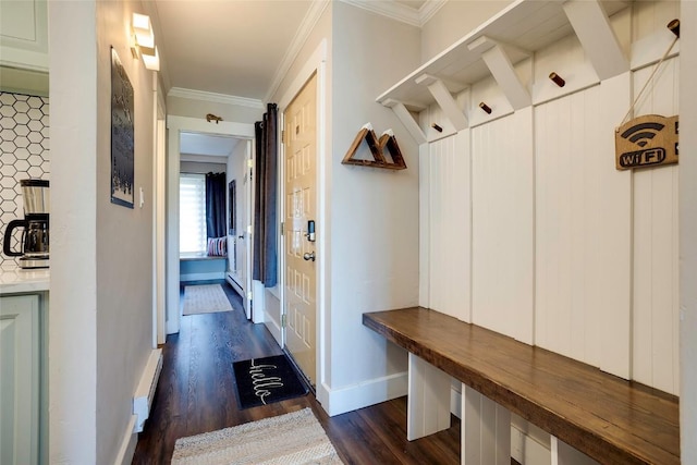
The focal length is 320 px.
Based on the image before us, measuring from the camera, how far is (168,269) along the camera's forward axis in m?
3.28

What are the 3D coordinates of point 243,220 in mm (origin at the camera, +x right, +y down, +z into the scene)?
(-1509, -172, 4586)

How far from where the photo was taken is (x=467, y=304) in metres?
1.74

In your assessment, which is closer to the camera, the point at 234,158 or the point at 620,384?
the point at 620,384

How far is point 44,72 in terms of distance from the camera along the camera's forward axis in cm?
118

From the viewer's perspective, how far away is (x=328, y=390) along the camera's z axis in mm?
1874

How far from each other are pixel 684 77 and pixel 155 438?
2.37 meters

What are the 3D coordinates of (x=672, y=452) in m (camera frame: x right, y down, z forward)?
(0.75, 0.51, 0.73)

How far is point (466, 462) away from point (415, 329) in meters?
0.57

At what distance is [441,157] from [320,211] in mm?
801

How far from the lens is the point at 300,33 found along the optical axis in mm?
2256

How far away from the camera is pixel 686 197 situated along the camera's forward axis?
0.56 meters

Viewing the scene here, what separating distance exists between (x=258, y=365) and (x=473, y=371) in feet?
6.15

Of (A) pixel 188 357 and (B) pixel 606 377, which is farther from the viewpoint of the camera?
(A) pixel 188 357

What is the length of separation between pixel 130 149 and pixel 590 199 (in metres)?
1.96

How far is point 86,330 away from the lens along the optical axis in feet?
3.32

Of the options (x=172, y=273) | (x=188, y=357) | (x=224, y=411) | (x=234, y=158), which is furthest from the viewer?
(x=234, y=158)

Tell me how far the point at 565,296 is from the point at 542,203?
0.39 meters

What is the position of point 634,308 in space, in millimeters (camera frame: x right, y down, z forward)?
(963, 257, 1076)

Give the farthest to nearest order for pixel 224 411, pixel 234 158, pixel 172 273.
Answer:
pixel 234 158 → pixel 172 273 → pixel 224 411

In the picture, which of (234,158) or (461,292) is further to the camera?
(234,158)

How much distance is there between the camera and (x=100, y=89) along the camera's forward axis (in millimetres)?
1052

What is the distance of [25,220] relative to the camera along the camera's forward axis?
125cm
